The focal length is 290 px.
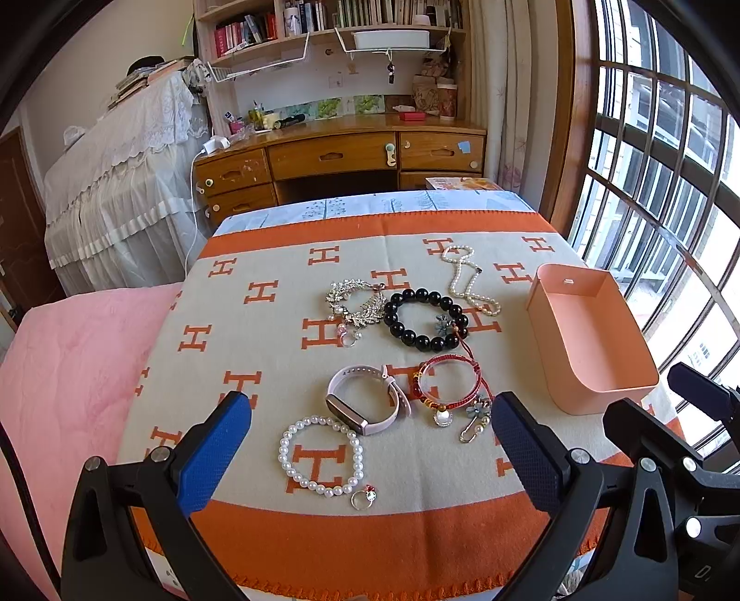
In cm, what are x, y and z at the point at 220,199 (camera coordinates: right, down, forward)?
(-64.1, -49.3, 104.1)

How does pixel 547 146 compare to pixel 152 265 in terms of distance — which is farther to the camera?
pixel 152 265

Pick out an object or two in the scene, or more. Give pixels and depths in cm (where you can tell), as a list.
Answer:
- wooden desk (333, 153): 93.8 cm
- pink cover (70, 370)
- orange-and-cream blanket (278, 347): 30.1 cm
- pearl bracelet (322, 456)
- pink watch (366, 405): 24.7 cm
- pearl necklace (467, 282)

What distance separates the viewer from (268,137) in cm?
96.9

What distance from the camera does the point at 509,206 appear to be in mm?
501

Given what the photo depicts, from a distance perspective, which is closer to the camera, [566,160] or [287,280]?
[287,280]

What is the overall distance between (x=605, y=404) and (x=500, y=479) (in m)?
0.13

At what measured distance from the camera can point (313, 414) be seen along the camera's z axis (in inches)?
9.58

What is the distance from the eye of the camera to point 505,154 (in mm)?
876

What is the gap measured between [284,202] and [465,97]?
0.94m

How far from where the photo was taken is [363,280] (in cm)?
36.6

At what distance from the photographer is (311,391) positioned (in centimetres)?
26.0

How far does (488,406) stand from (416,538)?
13.3 cm

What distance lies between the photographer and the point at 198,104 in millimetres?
883

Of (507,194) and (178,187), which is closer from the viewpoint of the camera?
(507,194)

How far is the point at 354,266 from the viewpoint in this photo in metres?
0.39

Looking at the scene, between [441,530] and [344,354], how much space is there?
0.19 meters

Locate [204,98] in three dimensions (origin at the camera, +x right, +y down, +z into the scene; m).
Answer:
(-0.786, -1.032, 0.896)
